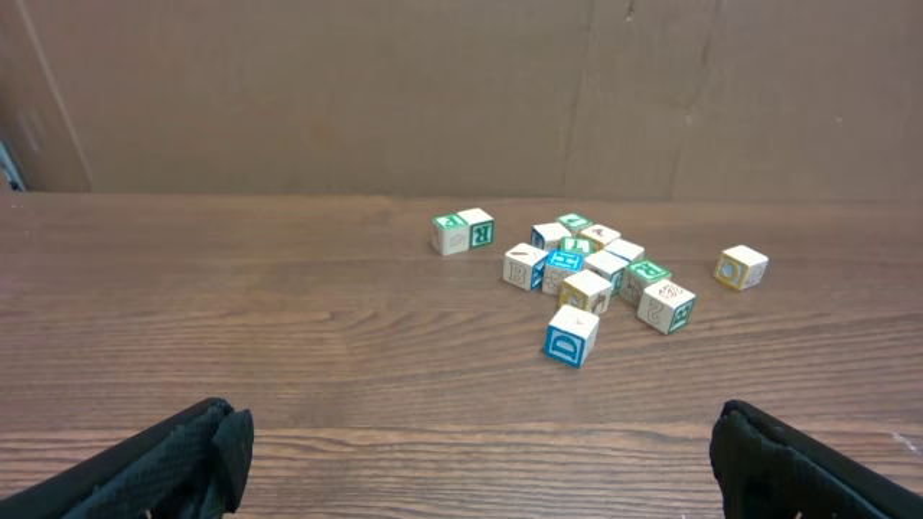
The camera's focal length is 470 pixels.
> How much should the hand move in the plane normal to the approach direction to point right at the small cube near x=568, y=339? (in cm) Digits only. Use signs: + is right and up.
[7.7, -13.0]
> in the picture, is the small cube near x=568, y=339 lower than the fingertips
no
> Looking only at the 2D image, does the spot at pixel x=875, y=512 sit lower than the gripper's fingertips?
yes
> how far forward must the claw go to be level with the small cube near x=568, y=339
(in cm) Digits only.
21.1
